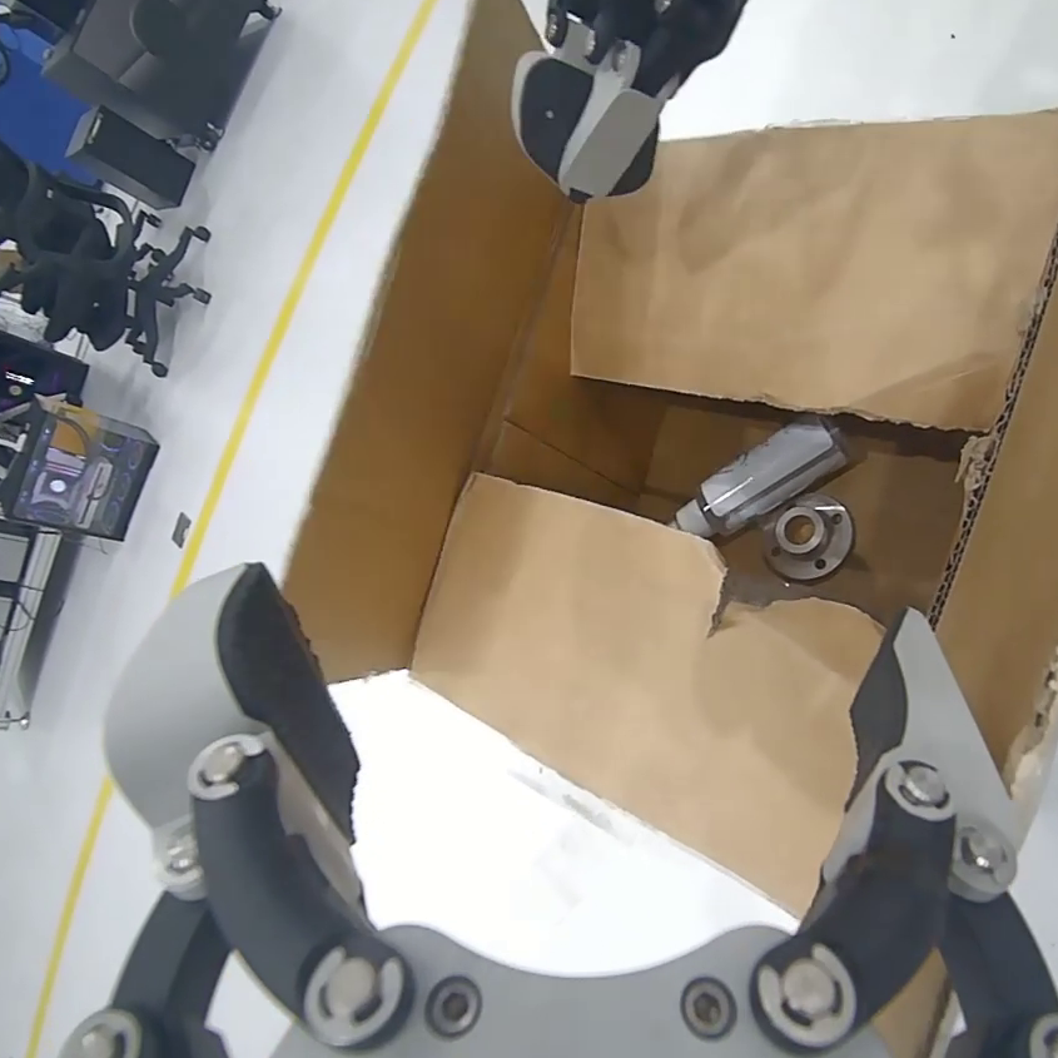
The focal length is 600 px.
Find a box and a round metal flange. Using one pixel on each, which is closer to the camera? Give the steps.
Box: pixel (974, 292), depth: about 22.2 cm
Round metal flange: pixel (813, 531), depth: about 37.4 cm
Depths: 22.2 < 37.4
Answer: box
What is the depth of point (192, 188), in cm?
290.3
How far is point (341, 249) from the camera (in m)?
1.980
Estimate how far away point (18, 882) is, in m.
2.670
